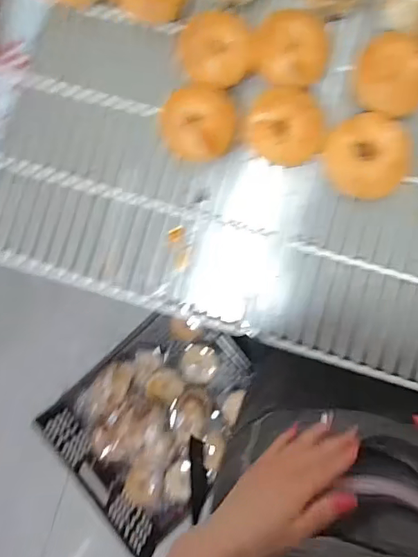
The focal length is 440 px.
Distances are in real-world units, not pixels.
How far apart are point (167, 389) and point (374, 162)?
96.6 cm

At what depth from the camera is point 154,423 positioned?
1.29m

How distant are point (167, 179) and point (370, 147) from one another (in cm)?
26.6

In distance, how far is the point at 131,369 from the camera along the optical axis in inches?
52.98

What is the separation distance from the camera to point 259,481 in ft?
1.42

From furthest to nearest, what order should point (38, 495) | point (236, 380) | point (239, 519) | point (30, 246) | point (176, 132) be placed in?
1. point (38, 495)
2. point (236, 380)
3. point (30, 246)
4. point (176, 132)
5. point (239, 519)

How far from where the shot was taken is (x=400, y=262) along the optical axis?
527 mm

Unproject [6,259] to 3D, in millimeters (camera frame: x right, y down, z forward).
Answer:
(-263, -32, 628)

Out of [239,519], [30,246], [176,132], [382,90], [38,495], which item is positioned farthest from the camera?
[38,495]

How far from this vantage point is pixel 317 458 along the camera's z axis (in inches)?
17.11

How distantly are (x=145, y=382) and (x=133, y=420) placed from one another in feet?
0.31

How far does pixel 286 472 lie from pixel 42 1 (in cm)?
66.5

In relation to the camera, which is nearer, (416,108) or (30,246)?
(416,108)

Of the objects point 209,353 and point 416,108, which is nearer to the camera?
point 416,108

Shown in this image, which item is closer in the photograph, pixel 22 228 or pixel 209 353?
pixel 22 228

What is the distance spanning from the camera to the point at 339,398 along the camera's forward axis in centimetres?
84.2

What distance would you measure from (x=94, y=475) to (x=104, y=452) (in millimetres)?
54

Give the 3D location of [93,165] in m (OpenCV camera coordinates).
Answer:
(-0.155, -0.155, 0.600)

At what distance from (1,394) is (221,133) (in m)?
1.30

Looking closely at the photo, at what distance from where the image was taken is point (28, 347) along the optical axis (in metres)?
1.53

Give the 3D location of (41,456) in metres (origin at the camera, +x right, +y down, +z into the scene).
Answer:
(-0.496, 0.513, 1.561)

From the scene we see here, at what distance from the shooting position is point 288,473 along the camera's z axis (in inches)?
16.96

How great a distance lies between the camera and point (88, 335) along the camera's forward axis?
4.968ft
